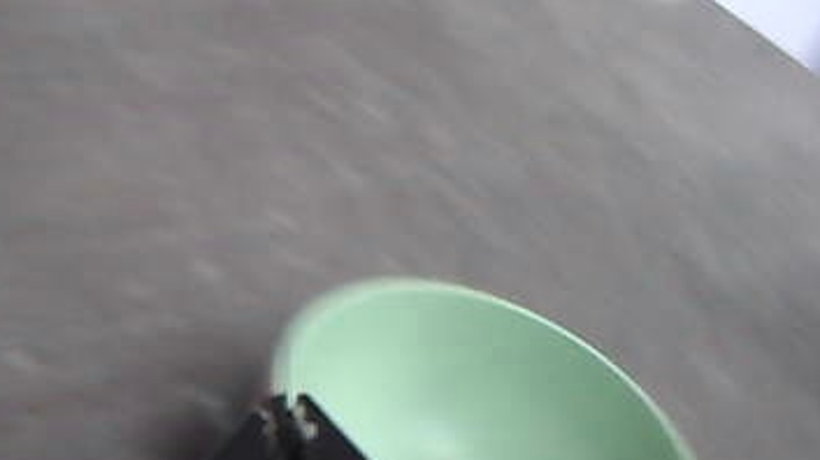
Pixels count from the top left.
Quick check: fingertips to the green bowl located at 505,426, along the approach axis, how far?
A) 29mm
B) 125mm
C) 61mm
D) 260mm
D
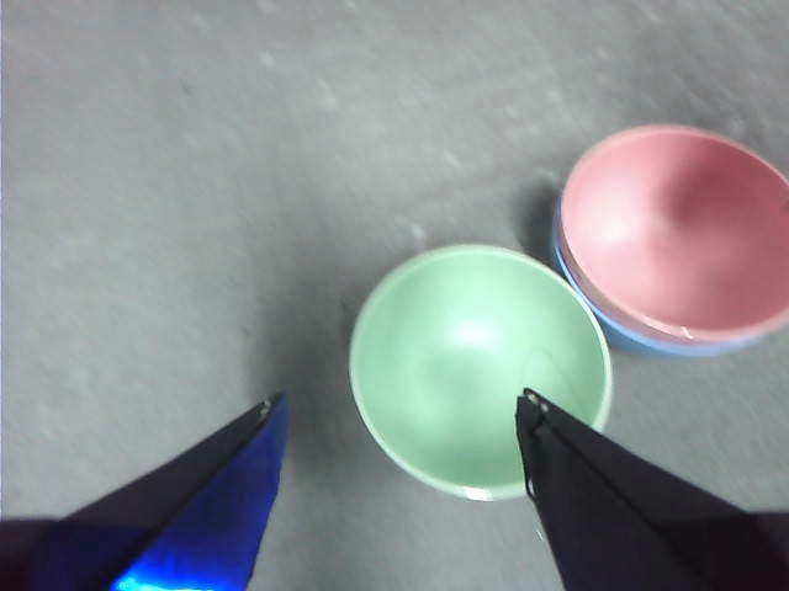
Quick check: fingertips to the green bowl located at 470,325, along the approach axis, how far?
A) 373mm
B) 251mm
B
